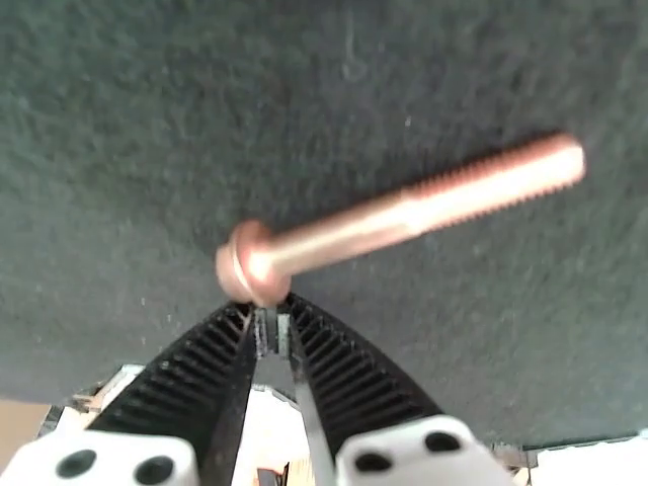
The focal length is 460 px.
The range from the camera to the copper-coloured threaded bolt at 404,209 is 77 millimetres.
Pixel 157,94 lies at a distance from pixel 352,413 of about 68 millimetres.
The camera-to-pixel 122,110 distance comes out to 90 millimetres.
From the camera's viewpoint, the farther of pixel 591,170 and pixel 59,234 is pixel 59,234.
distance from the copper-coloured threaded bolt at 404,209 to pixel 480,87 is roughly 22 millimetres
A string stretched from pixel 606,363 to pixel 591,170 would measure 69 millimetres.
